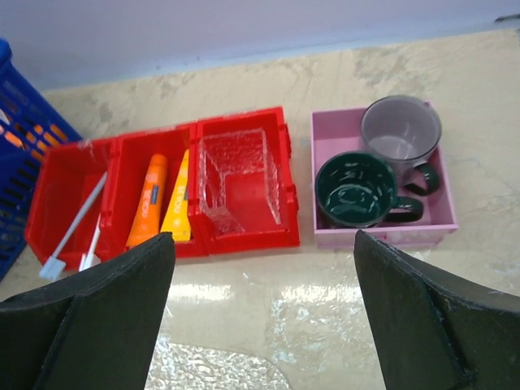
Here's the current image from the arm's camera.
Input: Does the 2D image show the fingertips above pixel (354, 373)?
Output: yes
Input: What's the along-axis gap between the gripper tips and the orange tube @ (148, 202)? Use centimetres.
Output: about 20.0 centimetres
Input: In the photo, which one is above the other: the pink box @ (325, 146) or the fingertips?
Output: the pink box @ (325, 146)
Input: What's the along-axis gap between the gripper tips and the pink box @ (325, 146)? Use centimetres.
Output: about 27.9 centimetres
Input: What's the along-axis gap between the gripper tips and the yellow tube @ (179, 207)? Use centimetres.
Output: about 18.7 centimetres
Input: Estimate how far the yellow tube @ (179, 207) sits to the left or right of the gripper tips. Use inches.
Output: left: 4.6 inches
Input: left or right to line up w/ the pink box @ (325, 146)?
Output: right
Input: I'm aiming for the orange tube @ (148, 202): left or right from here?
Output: left
